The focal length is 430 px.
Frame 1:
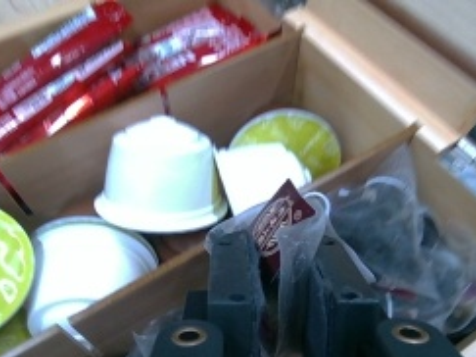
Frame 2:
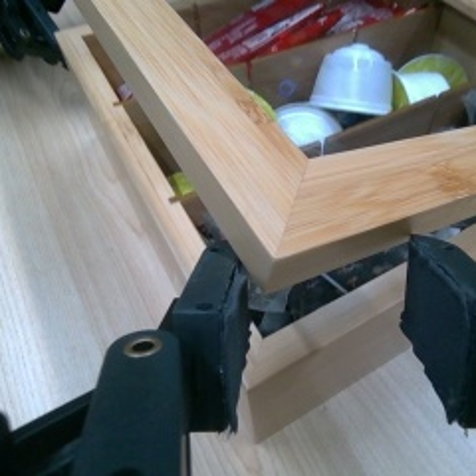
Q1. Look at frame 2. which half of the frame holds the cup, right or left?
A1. right

